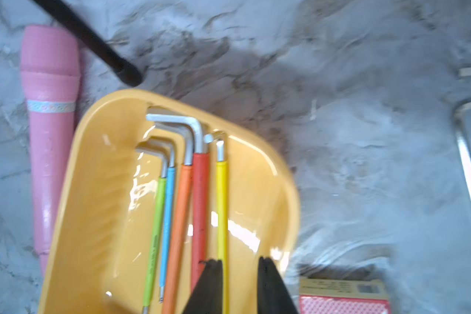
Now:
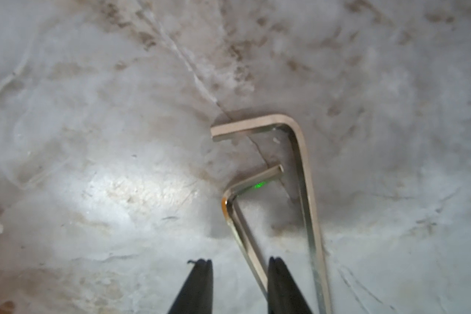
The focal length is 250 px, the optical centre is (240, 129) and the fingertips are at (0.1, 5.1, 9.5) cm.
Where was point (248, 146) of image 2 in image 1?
out of view
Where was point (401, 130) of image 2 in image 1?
out of view
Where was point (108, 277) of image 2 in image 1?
[362, 159]
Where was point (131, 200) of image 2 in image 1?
[395, 109]
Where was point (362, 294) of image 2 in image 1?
out of view
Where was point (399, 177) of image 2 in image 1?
out of view
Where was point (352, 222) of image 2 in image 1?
out of view
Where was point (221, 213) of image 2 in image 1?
[449, 124]
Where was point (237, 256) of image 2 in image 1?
[454, 157]
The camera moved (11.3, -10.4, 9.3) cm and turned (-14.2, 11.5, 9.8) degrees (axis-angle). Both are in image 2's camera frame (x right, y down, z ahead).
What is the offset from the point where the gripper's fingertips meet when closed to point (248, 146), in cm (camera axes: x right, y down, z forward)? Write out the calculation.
In image 1: out of view, so can't triangulate
Depth by eye: about 9.3 cm
Right of the camera = (x - centre x) * depth / focal length = (248 - 240) * 9.3 / 250 = 0.3 cm
Down from the camera = (y - centre y) * depth / focal length = (146 - 129) * 9.3 / 250 = 0.6 cm
Offset = (right, down, depth) - fingertips = (0.3, 0.6, 9.3) - (0.1, 5.1, 9.5) = (0.2, -4.5, -0.2) cm
Would the fingertips close on that exact spot? no
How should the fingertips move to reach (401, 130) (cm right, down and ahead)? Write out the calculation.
In image 1: out of view, so can't triangulate
Depth by eye: about 9.1 cm
Right of the camera = (x - centre x) * depth / focal length = (401 - 240) * 9.1 / 250 = 5.9 cm
Down from the camera = (y - centre y) * depth / focal length = (130 - 129) * 9.1 / 250 = 0.0 cm
Offset = (right, down, depth) - fingertips = (5.9, 0.0, 9.1) - (0.1, 5.1, 9.5) = (5.8, -5.1, -0.4) cm
Would the fingertips close on that exact spot? no
